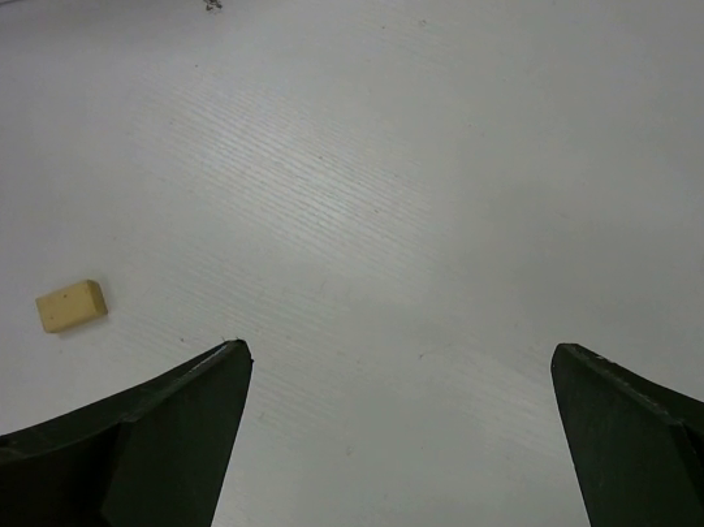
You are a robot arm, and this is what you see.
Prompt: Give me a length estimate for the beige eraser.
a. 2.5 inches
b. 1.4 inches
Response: b. 1.4 inches

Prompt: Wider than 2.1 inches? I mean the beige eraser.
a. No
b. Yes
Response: a. No

